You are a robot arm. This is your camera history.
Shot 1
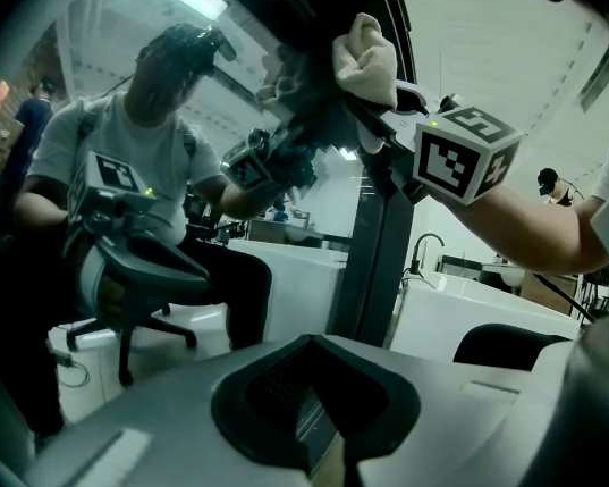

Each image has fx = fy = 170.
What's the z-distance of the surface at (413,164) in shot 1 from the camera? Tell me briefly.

It's 0.143 meters away.

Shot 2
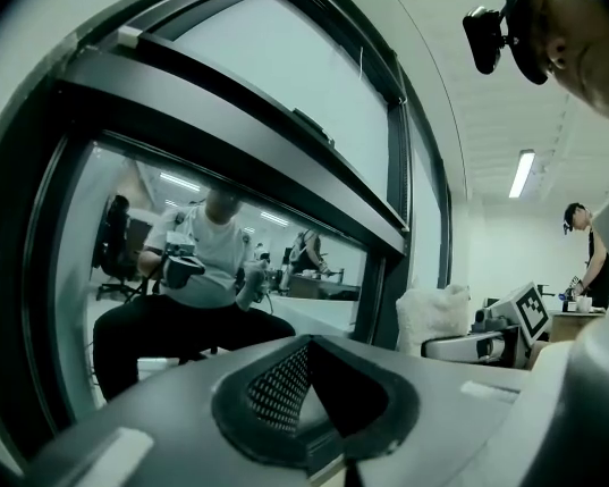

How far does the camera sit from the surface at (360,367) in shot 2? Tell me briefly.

It's roughly 0.063 meters from the lens.

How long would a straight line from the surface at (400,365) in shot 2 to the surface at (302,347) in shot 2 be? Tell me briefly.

It comes to 0.055 meters.

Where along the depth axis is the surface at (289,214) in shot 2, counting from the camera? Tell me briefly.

The depth is 0.378 meters.

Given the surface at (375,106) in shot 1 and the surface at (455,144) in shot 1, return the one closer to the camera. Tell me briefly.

The surface at (455,144) in shot 1 sits closer.

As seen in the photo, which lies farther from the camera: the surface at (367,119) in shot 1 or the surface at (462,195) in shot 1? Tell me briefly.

The surface at (367,119) in shot 1 is more distant.

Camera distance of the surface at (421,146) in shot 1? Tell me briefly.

It's roughly 0.117 meters from the lens.

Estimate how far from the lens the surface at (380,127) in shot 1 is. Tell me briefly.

I'd estimate 0.158 meters.

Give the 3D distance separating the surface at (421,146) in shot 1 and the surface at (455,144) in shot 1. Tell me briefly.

Roughly 0.030 meters.

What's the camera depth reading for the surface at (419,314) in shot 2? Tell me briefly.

Roughly 0.174 meters.

